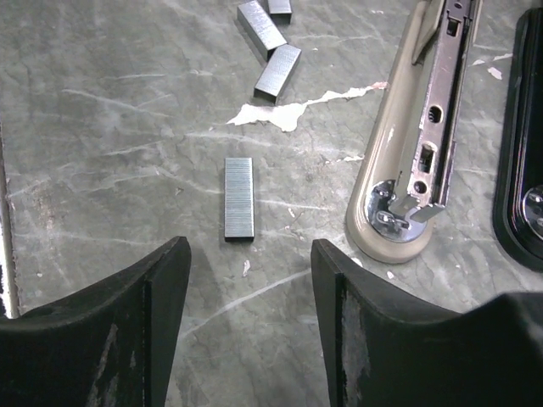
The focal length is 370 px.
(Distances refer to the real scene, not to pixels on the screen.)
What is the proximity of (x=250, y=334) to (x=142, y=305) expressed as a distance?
0.07 meters

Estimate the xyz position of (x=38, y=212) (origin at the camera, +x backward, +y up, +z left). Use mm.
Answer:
(-153, -4, 99)

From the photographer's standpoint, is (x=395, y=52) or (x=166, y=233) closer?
(x=166, y=233)

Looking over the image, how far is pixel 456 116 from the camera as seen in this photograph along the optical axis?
0.513 ft

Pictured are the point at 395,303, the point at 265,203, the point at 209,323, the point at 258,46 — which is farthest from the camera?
the point at 258,46

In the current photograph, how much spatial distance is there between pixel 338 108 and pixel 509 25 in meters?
0.13

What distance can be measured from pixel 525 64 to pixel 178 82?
18.5cm

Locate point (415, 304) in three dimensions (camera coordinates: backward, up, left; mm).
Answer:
(-79, -22, -31)

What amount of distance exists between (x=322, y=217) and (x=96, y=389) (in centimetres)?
11.8

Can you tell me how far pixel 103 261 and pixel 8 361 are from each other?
108 mm

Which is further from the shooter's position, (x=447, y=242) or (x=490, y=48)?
(x=490, y=48)

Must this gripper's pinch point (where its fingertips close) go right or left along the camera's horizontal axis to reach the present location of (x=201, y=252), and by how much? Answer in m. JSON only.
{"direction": "left", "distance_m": 0.020}

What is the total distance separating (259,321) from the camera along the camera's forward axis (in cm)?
14.6

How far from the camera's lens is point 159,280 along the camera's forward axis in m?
0.10

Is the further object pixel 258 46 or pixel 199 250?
pixel 258 46

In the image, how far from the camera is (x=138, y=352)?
0.277ft

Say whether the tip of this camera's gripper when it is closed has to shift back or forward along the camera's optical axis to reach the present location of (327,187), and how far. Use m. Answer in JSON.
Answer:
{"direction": "forward", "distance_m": 0.021}

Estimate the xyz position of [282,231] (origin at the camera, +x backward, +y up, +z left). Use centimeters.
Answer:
(-16.1, -1.2, -0.5)

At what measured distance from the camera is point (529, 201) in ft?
0.55

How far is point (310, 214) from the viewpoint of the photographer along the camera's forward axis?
0.17 m

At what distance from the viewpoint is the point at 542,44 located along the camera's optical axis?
0.20 metres

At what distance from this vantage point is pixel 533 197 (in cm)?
16.7

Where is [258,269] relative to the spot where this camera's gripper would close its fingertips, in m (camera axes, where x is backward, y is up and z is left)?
(-0.005, -0.009, -0.003)

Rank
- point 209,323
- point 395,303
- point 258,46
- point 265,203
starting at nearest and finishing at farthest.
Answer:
point 395,303
point 209,323
point 265,203
point 258,46

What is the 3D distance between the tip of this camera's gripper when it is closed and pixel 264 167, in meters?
0.04

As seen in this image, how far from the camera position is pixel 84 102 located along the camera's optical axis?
0.17 m
